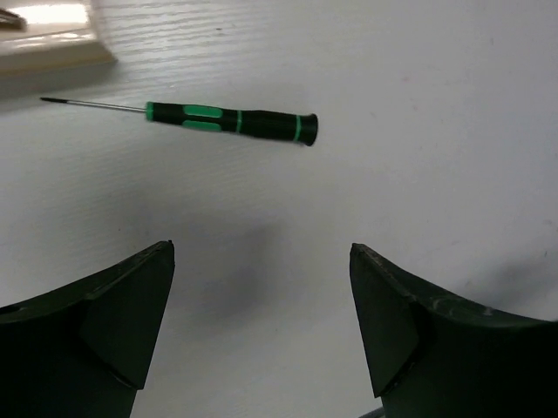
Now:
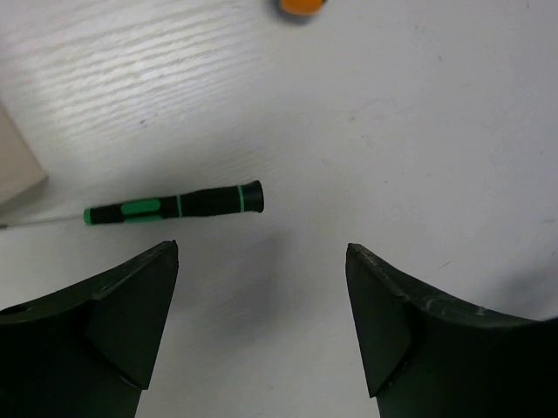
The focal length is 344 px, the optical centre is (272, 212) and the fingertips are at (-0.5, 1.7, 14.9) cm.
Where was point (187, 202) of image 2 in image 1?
[248, 118]
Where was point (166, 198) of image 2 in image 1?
[227, 110]
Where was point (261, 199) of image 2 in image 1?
[314, 133]
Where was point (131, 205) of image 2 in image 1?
[193, 107]
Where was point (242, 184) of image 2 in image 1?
[300, 114]
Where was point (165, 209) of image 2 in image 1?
[225, 121]
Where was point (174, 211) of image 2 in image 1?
[233, 125]
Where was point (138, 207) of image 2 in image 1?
[199, 111]
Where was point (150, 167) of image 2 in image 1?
[217, 77]
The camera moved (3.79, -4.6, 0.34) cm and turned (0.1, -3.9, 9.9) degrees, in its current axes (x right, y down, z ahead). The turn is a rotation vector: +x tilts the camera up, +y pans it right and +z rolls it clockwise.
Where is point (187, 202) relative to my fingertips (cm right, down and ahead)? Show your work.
In image 1: (248, 118)
Lens distortion: small
Corrected for the turn = (248, 118) rotated by (-0.1, 3.9, -9.9) degrees = (256, 123)
Parallax in y = 123 − 202 = -79 px
Pixels from centre = 123 − 212 = -89 px
Depth = (focal length × move down − pixels from centre × move ahead) ÷ parallax = (344 × (-4.6) − (-89) × 0.34) ÷ (-79) = (-1582.4 − (-30.26)) ÷ (-79) = -1552.14 ÷ (-79) = 19.6 cm
Right of the camera = (x − centre x) × depth ÷ focal length = (187 − 272) × 19.6 ÷ 344 = -4.8 cm
Down from the camera = (y − centre y) × depth ÷ focal length = (202 − 212) × 19.6 ÷ 344 = -0.6 cm
From the fingertips = (right, down, depth) − fingertips = (-4.8, -0.6, 19.6) − (-0.5, 1.7, 14.9) = (-4.3, -2.3, 4.7) cm
Would closing now pinch that exact spot? no
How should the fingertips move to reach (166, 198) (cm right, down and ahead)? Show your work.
In image 1: (227, 110)
Lens distortion: small
Corrected for the turn = (227, 110) rotated by (-0.1, 3.9, -9.9) degrees = (234, 119)
Parallax in y = 119 − 198 = -79 px
Pixels from centre = 119 − 212 = -93 px
Depth = (focal length × move down − pixels from centre × move ahead) ÷ parallax = (344 × (-4.6) − (-93) × 0.34) ÷ (-79) = (-1582.4 − (-31.62)) ÷ (-79) = -1550.78 ÷ (-79) = 19.6 cm
Right of the camera = (x − centre x) × depth ÷ focal length = (166 − 272) × 19.6 ÷ 344 = -6.0 cm
Down from the camera = (y − centre y) × depth ÷ focal length = (198 − 212) × 19.6 ÷ 344 = -0.8 cm
From the fingertips = (right, down, depth) − fingertips = (-6.0, -0.8, 19.6) − (-0.5, 1.7, 14.9) = (-5.5, -2.5, 4.7) cm
Would closing now pinch that exact spot? no
